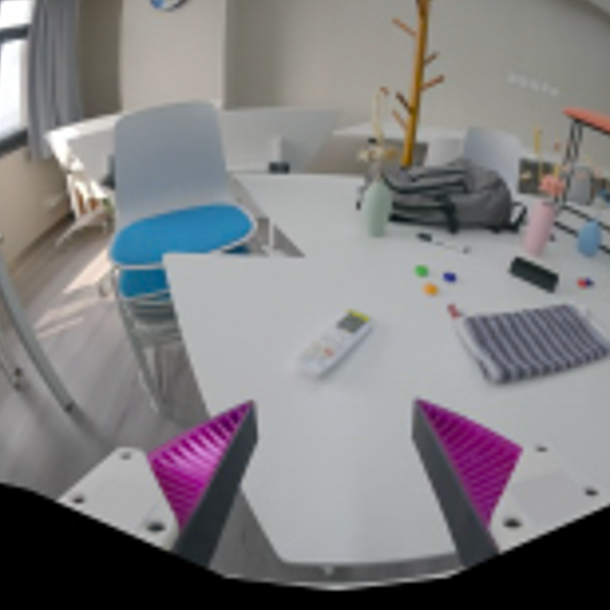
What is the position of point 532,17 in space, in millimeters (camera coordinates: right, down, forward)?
(1948, -2501, 1676)

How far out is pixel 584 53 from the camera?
5.610 ft

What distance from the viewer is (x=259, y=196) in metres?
1.113

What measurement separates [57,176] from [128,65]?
4.116ft

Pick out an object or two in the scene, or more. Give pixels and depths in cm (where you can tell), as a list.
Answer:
- wooden coat stand (421,53): 108.6 cm
- white table (310,370): 48.7 cm
- blue seat (180,231): 101.2 cm
- small red-framed rack (600,184)
- towel (536,342): 53.5 cm
- white remote control (338,342): 53.3 cm

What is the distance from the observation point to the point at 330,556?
295mm

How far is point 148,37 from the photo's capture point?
188.0cm

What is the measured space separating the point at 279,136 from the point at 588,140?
119.60 inches

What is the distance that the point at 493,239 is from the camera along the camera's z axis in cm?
89.4

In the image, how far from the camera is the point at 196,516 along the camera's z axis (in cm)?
8.1

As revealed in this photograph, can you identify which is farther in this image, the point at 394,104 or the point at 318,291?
the point at 394,104

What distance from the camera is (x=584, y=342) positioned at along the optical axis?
51.1cm

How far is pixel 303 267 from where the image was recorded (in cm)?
74.5

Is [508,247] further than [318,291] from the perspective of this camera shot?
Yes

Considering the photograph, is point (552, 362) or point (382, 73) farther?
point (382, 73)

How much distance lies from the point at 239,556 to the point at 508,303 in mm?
1037

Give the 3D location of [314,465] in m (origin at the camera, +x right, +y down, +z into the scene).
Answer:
(0.008, 0.195, 0.390)

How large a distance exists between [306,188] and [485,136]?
121.5 centimetres
